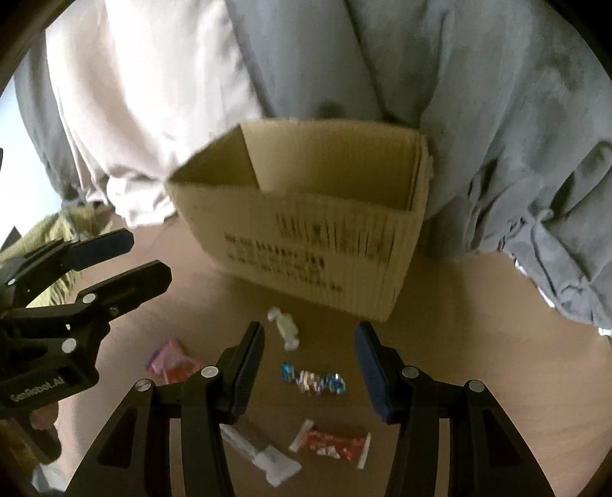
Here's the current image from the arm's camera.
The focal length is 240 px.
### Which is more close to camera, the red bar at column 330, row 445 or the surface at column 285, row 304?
Should be the red bar at column 330, row 445.

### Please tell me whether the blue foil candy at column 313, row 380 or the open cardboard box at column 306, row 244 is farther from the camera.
The blue foil candy is further away.

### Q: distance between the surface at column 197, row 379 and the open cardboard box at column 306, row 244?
The distance is about 13 cm.

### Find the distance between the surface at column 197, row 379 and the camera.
Close to 7 cm.

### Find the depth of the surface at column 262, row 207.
About 16 cm from the camera.

